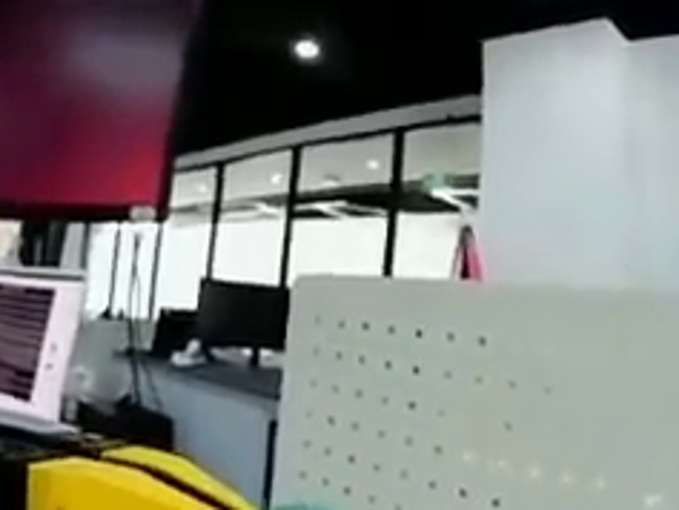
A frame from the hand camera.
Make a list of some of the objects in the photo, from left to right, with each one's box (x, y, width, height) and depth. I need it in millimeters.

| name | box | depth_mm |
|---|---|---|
| black monitor | [149, 309, 49, 49] | 3016 |
| black monitor | [195, 278, 94, 72] | 2978 |

